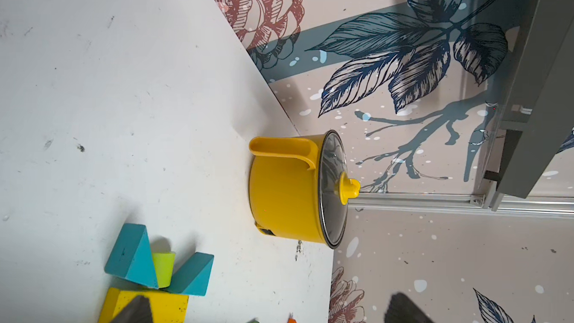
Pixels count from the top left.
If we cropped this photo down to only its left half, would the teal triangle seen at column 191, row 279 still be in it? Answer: Yes
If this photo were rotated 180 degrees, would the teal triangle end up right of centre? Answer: Yes
